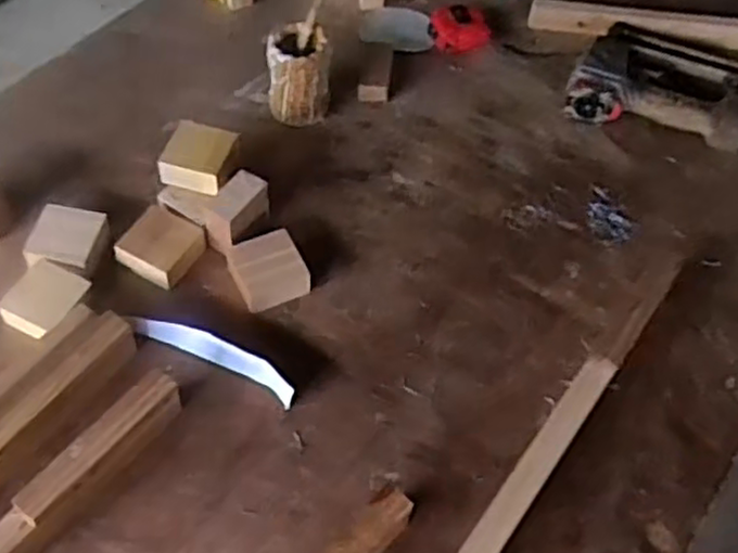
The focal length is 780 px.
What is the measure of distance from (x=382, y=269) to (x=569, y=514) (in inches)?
10.61

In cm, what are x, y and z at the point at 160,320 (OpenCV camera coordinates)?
(-18.9, 4.0, 69.3)

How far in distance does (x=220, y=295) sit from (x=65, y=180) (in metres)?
0.206

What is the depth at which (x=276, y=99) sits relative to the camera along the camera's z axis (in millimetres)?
817

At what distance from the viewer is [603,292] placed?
2.418 ft

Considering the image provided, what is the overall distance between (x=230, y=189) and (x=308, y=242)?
9.3 centimetres

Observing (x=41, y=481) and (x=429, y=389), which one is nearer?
(x=41, y=481)

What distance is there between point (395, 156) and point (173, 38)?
289mm

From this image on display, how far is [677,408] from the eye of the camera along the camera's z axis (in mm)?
671

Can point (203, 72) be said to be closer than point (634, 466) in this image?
No

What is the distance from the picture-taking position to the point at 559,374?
2.268 feet

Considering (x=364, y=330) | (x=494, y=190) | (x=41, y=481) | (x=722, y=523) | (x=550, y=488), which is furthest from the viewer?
(x=722, y=523)

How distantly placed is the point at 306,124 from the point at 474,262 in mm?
246

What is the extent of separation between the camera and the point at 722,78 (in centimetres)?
86.5

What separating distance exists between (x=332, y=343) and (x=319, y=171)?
8.10 inches

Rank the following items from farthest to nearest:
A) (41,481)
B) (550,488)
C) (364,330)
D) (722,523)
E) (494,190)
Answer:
1. (722,523)
2. (494,190)
3. (364,330)
4. (550,488)
5. (41,481)

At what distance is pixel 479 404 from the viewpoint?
2.197 ft

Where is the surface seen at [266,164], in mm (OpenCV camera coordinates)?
(-108, -118, 815)

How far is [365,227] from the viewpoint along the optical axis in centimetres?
76.8

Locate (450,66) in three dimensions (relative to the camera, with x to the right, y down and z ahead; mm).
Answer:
(94, -242, 901)

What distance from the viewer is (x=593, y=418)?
0.671 m

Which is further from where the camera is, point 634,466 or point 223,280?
point 223,280

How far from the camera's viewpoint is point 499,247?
766mm
